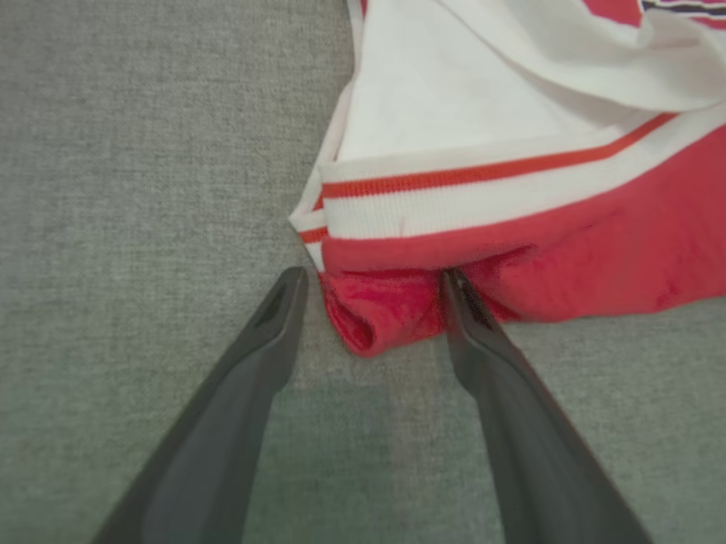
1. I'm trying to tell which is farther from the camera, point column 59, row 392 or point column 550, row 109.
point column 550, row 109
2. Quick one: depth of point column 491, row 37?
around 10.3 centimetres
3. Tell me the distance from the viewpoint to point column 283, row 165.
around 10.2 centimetres
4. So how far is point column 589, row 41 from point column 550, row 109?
around 2.3 centimetres
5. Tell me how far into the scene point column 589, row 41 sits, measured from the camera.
around 10.3 centimetres
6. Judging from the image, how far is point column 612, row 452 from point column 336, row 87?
around 13.5 centimetres
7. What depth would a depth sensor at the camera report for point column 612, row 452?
around 10.6 centimetres
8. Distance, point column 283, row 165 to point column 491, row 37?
around 7.1 centimetres
